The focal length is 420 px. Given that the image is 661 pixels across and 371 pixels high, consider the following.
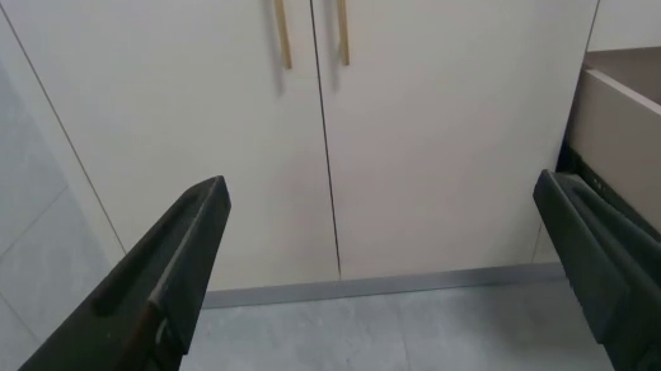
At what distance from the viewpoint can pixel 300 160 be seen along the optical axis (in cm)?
71.0

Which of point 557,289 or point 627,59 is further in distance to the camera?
point 557,289

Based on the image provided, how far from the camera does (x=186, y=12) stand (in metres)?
0.573

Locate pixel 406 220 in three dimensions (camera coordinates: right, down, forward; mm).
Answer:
(146, 68, 792)

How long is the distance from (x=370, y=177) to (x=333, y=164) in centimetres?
7.1

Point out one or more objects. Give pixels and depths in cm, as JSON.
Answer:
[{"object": "cabinet doors", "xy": [310, 112], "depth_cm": 66.3}]

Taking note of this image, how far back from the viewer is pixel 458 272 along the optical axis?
93.0 centimetres

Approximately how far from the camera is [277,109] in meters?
0.658

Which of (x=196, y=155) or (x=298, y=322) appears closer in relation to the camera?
(x=196, y=155)

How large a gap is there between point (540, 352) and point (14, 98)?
1.023 metres

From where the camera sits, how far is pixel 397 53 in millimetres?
617

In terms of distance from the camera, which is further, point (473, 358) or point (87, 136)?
point (473, 358)

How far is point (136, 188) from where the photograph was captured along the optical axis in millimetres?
718

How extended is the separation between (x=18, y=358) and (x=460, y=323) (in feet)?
2.552

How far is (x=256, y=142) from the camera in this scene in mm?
686

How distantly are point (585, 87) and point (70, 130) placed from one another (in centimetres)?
81.4

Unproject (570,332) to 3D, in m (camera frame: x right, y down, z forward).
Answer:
(0.518, 0.317, 0.847)

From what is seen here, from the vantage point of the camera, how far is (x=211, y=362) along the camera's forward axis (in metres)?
0.862
